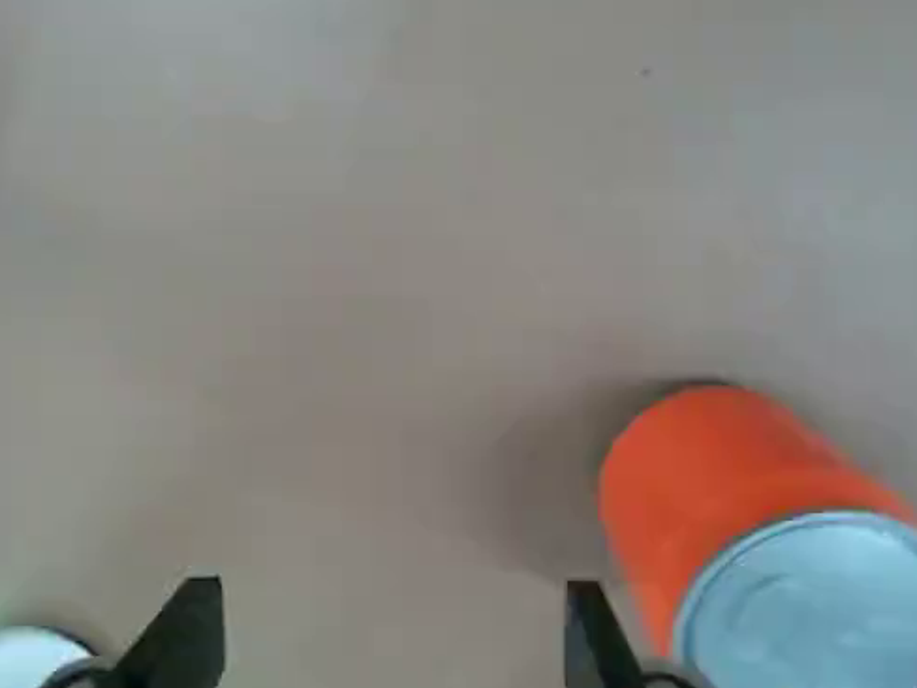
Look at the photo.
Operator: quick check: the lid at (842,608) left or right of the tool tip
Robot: right
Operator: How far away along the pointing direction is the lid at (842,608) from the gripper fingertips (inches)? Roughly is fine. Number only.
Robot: 10
